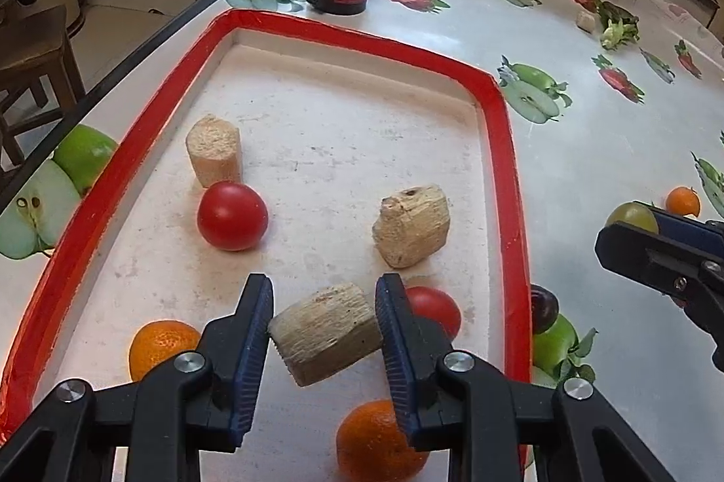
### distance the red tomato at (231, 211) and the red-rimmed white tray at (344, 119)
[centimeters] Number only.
11.1

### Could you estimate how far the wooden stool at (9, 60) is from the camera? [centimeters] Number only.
70.9

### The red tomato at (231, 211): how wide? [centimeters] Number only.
3.2

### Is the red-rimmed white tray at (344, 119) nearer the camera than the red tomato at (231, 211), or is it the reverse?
red tomato

